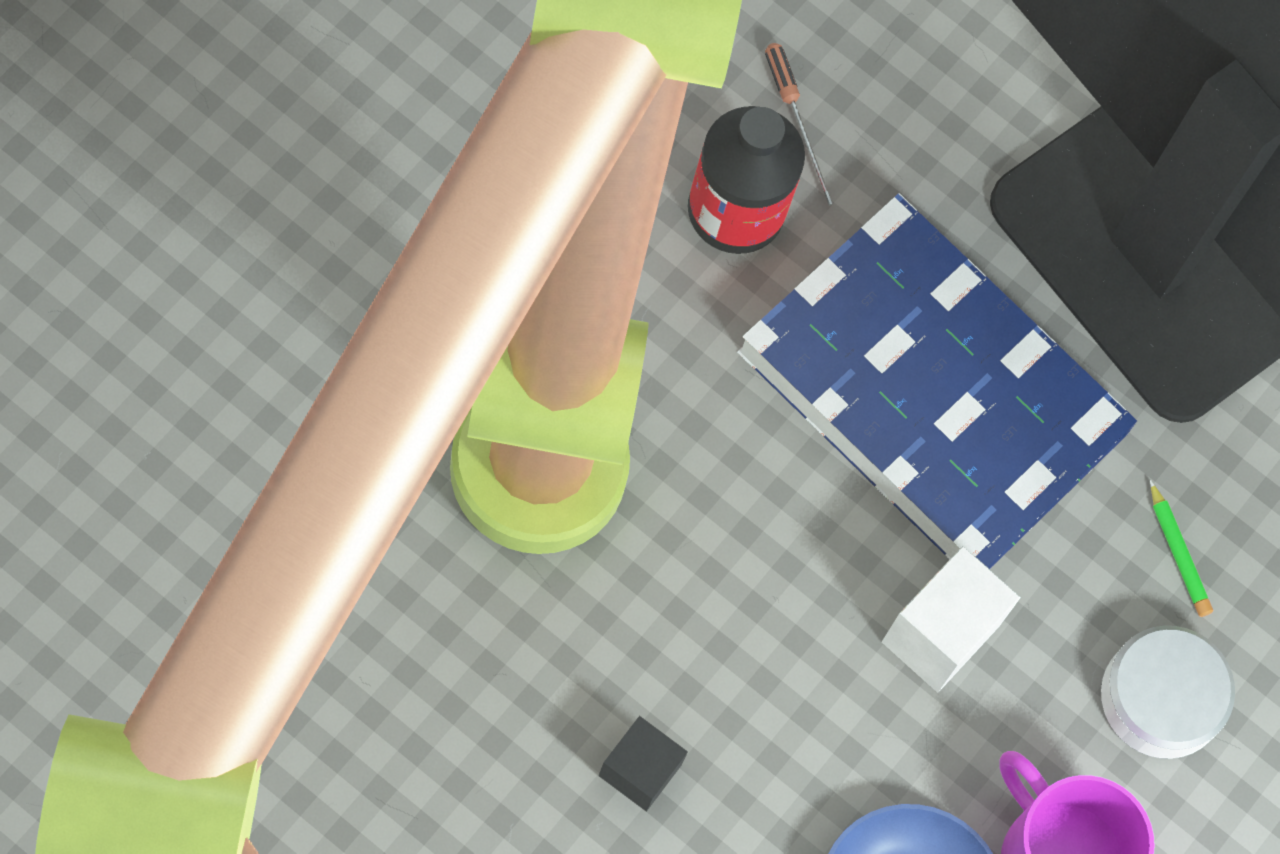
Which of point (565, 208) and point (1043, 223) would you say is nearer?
point (565, 208)

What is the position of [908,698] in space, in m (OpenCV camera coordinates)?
(0.180, 0.182, 2.292)

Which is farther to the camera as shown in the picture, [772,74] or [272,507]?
[772,74]

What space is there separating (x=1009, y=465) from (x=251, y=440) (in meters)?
0.513

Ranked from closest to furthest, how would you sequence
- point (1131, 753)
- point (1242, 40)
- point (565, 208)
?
point (565, 208) < point (1242, 40) < point (1131, 753)

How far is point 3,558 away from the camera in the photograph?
2.263 metres

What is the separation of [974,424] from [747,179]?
0.230 m

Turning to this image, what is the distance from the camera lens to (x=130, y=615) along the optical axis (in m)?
2.259

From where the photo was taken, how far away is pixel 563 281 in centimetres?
195.0

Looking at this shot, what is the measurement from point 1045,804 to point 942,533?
194mm

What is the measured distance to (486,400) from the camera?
2102 mm

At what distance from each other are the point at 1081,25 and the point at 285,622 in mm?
854

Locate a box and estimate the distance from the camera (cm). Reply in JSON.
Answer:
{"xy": [950, 619], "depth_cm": 223.4}

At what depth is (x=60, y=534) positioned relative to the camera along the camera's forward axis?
2272 millimetres

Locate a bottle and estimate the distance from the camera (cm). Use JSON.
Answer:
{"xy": [745, 179], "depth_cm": 228.3}

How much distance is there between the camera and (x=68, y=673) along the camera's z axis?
2243 millimetres

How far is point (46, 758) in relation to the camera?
2224 mm

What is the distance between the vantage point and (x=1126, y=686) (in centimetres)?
227.3

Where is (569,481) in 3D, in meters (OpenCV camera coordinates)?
(-0.046, 0.036, 2.241)
